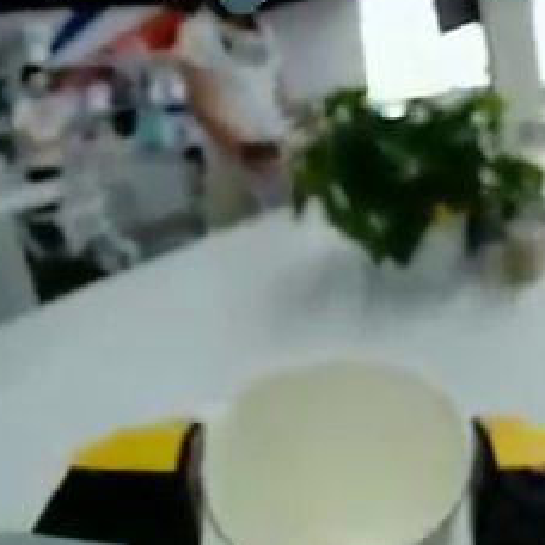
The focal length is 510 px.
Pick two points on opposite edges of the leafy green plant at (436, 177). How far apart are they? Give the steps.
Actual span ≈ 38.3 cm
Edges: (292, 175), (543, 179)
Span in the image = √((543 - 292)² + (179 - 175)²) = 251 px
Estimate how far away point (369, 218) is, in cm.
72.4
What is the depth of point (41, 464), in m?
0.421
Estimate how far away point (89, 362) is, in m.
0.646
